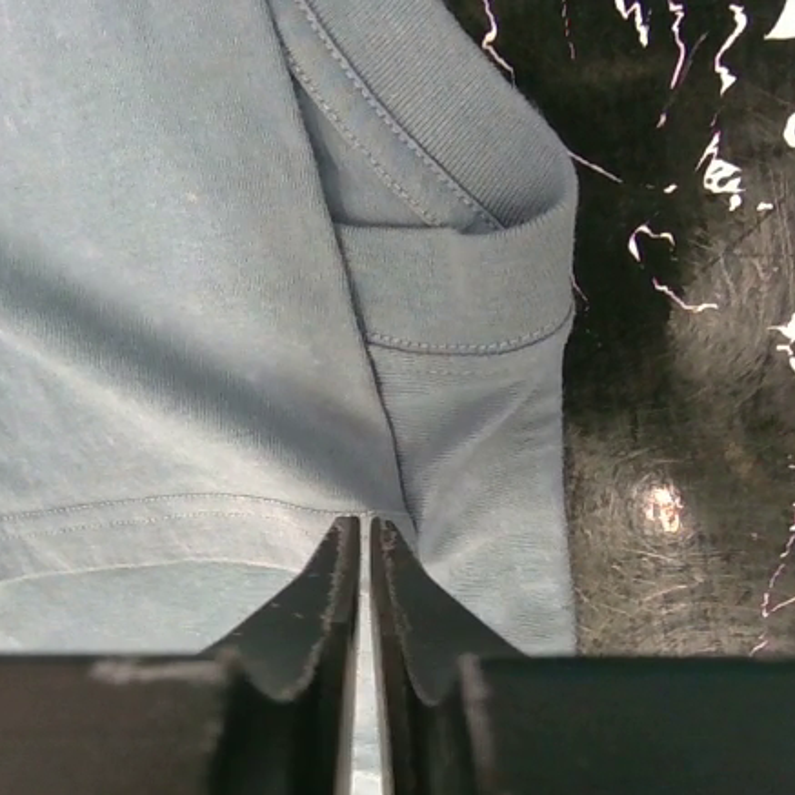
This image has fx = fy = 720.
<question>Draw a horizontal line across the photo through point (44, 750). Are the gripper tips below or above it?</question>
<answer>above</answer>
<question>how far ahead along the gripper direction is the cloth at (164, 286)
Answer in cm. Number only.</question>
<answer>5.8</answer>
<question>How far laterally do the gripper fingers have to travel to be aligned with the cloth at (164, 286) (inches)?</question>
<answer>1.9 left</answer>
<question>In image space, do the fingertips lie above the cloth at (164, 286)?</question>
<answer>no</answer>
